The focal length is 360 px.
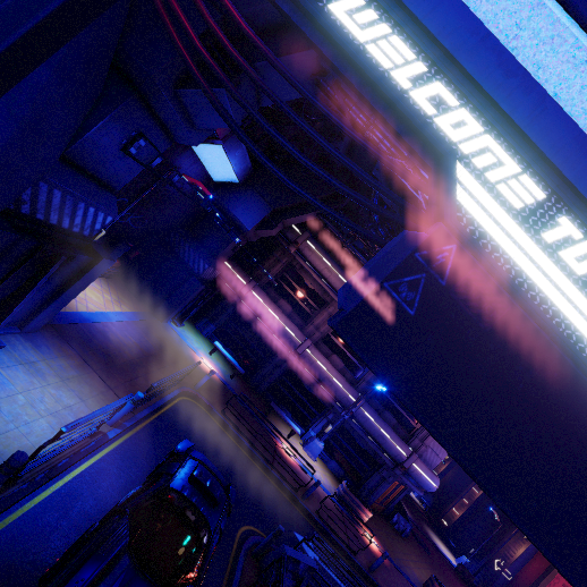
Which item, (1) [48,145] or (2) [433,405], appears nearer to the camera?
(2) [433,405]

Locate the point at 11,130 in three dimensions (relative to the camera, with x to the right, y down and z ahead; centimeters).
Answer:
(-380, -221, 524)

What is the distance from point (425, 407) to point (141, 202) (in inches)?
672

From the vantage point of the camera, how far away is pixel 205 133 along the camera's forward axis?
964 centimetres

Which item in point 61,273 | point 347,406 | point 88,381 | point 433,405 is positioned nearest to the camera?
point 433,405

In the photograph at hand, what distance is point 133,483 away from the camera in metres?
8.97

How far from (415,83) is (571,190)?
998 millimetres

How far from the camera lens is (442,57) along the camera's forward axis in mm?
1861

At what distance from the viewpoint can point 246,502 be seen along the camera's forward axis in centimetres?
1237

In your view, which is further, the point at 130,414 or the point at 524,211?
the point at 130,414

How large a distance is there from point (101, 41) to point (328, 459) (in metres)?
23.4

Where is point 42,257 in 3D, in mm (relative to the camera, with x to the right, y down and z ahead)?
(-5199, -744, 7983)

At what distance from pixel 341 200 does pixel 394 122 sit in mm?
18850

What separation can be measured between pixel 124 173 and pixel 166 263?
10565 millimetres

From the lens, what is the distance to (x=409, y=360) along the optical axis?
1745 millimetres

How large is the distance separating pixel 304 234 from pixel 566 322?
70.7 feet

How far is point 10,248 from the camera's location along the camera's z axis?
7246mm

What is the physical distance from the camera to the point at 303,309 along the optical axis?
24.1 m

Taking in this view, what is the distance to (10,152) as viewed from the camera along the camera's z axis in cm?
542

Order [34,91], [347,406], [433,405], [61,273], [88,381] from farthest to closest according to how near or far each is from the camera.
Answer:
[347,406]
[88,381]
[61,273]
[34,91]
[433,405]

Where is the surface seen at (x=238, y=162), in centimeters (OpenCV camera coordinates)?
(-252, -620, 1746)

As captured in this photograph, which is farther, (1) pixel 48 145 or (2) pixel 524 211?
(1) pixel 48 145

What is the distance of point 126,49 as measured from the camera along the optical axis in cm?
699
